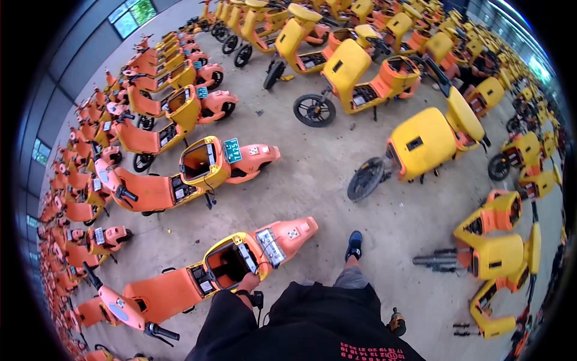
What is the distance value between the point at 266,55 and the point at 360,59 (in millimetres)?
1694

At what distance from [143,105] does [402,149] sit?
8.748 ft

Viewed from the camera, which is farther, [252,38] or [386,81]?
[252,38]

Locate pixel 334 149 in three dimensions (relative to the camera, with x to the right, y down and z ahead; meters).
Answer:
(0.318, -0.324, 1.530)

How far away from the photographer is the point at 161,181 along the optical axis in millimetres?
1230

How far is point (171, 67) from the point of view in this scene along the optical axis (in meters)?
1.68

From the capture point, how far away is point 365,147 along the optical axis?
60.36 inches

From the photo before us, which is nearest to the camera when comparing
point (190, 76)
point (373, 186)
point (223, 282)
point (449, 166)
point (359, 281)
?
point (359, 281)

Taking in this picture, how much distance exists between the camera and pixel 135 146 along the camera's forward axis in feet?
4.40

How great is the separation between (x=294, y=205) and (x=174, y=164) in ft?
4.52

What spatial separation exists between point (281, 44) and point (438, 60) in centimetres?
154.1

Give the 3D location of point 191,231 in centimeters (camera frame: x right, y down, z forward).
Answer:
(-92.1, 38.7, 139.2)

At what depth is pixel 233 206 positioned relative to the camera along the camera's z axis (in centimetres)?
145.0

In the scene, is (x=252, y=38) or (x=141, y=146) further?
(x=252, y=38)

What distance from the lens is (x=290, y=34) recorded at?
3.718ft

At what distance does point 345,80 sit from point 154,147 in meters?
1.82

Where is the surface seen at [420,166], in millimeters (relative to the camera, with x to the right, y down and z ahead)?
(642, -108, 797)

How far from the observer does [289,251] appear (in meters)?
1.01

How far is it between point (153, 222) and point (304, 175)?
5.215ft

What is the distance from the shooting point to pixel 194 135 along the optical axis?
5.537ft

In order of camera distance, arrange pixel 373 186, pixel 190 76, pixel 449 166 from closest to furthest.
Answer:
pixel 373 186 < pixel 449 166 < pixel 190 76

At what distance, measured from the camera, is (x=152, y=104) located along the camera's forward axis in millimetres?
1576

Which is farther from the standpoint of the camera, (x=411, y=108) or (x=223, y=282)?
(x=411, y=108)
